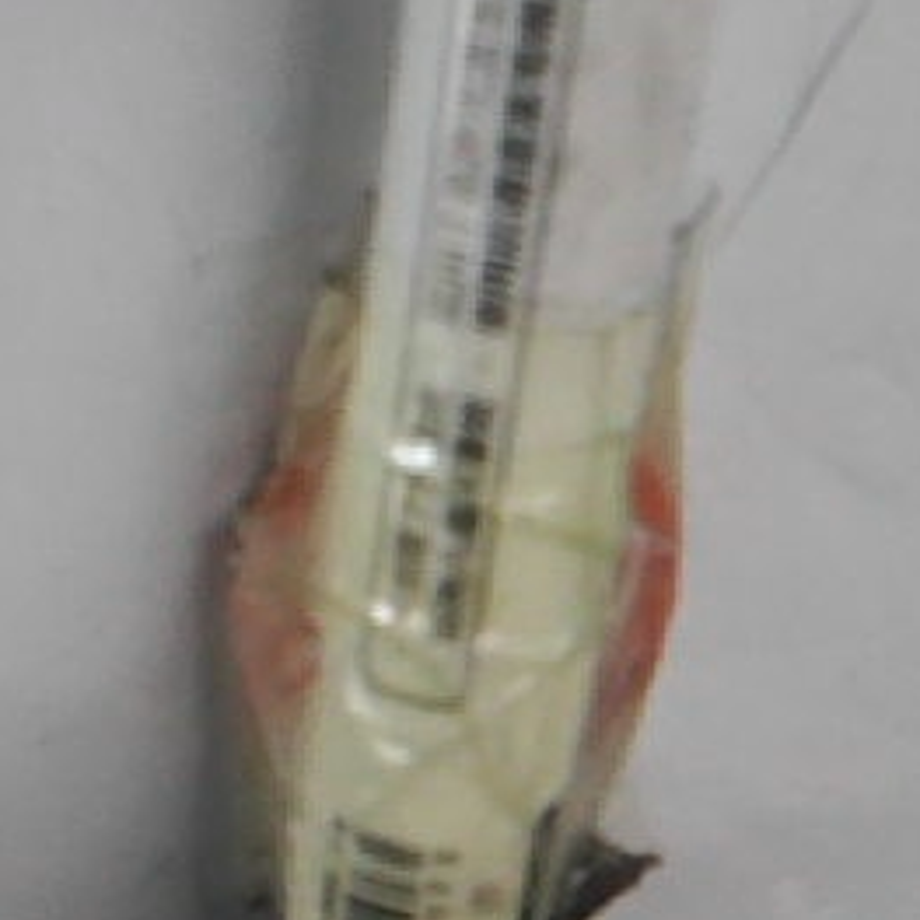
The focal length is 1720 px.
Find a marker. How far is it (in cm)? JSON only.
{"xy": [456, 571], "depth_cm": 9.5}
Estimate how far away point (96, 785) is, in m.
0.120
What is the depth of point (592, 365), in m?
0.092
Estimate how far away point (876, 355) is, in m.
0.122
